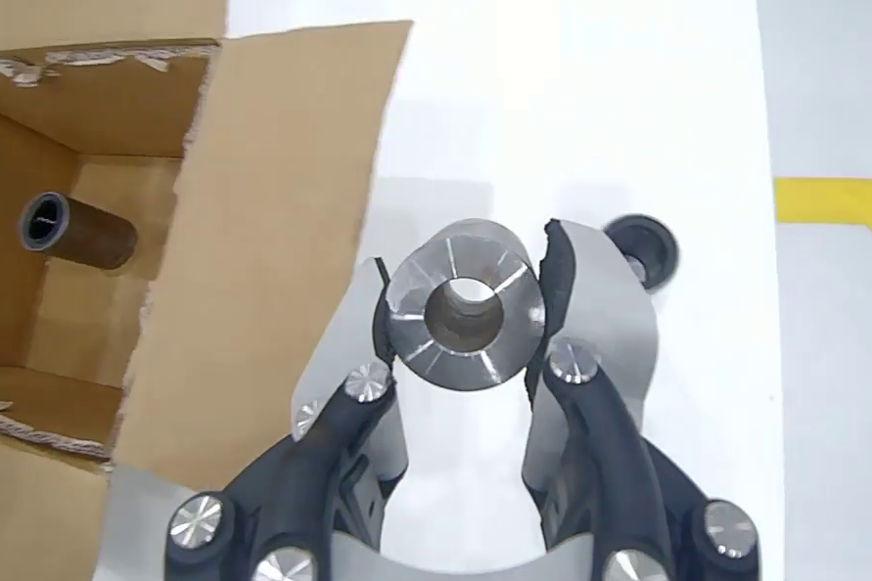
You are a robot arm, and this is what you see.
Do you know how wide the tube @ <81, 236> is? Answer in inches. From the image, the width of the tube @ <81, 236> is estimated at 2.0 inches.
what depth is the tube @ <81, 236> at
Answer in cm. The estimated depth of the tube @ <81, 236> from the camera is 37.3 centimeters.
